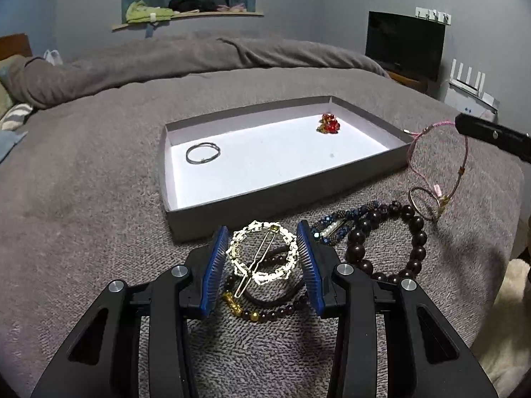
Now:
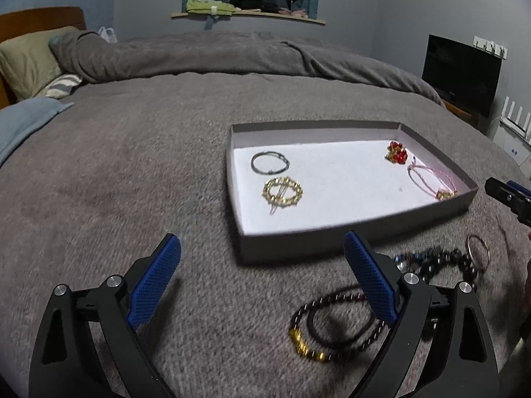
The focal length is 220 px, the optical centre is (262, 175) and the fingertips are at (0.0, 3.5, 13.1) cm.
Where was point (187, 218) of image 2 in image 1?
[132, 212]
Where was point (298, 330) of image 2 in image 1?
[231, 293]
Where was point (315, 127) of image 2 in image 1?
[246, 112]
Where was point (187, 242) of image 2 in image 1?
[132, 232]
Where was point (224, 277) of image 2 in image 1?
[163, 255]
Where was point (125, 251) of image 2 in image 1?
[83, 250]
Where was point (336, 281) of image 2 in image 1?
[266, 246]
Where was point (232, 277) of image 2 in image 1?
[169, 254]
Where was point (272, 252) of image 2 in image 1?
[198, 224]
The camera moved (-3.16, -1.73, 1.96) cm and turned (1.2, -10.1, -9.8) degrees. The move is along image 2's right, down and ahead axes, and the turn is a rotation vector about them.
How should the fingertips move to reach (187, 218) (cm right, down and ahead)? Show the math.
In image 1: (132, 212)
Lens distortion: large, but it mostly cancels out here
Corrected for the turn = (132, 212) rotated by (-1.2, 10.1, 9.8) degrees = (175, 196)
Parallax in y = 196 - 218 = -22 px
Pixels from centre = 196 - 175 = 21 px
Depth = (focal length * move down - pixels from centre * move ahead) / parallax = (220 * (-1.73) - 21 * 1.96) / (-22) = (-380.6 - 41.16) / (-22) = -421.76 / (-22) = 19.2 cm
Right of the camera ≈ -6.9 cm
Down from the camera ≈ 4.0 cm
Offset = (right, down, depth) - fingertips = (-6.9, 4.0, 19.2) - (0.0, 3.5, 13.1) = (-6.9, 0.5, 6.1) cm
If I closed now, would that point be between the fingertips? no
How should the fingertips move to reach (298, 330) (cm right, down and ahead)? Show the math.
In image 1: (231, 293)
Lens distortion: too large to triangulate
Estimated depth ≈ 10.5 cm
Right of the camera ≈ 2.1 cm
Down from the camera ≈ 9.2 cm
Offset = (right, down, depth) - fingertips = (2.1, 9.2, 10.5) - (0.0, 3.5, 13.1) = (2.1, 5.7, -2.6) cm
If I closed now, would that point be between the fingertips? no
